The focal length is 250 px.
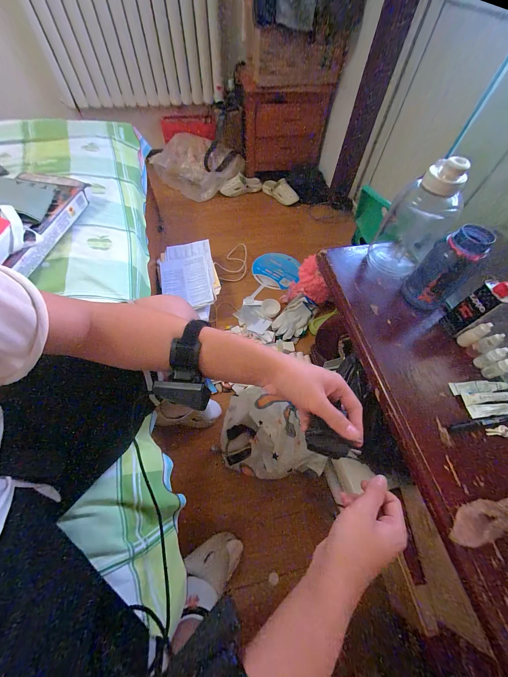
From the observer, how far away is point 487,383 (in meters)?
0.45

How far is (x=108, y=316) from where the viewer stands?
0.30 m

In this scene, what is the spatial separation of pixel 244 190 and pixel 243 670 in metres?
1.81

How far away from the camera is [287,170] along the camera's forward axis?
149.3cm

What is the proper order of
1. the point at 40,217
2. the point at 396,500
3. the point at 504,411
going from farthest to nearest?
the point at 40,217 → the point at 504,411 → the point at 396,500

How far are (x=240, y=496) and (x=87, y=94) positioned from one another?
2059mm

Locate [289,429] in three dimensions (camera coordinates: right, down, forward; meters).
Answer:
(0.105, 0.267, 0.722)

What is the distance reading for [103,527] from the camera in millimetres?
403

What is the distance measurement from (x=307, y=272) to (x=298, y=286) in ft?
0.28

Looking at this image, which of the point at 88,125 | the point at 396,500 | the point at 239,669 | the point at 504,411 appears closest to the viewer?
the point at 239,669

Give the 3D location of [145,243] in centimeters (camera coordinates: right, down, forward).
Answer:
(-38.7, -33.8, 87.3)

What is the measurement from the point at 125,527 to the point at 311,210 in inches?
68.31

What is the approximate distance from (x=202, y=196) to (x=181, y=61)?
0.56m

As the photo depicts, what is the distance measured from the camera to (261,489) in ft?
2.58

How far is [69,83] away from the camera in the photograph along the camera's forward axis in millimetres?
1267

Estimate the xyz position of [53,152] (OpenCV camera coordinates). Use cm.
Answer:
(-73.8, -68.7, 90.4)

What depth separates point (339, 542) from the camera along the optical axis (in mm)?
268

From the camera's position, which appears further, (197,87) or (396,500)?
(197,87)

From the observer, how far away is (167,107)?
4.285ft

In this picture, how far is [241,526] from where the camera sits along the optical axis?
2.387 feet

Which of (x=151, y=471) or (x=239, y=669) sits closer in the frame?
(x=239, y=669)

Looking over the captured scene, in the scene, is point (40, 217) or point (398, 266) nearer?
point (398, 266)

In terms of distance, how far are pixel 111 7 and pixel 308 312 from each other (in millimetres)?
1482
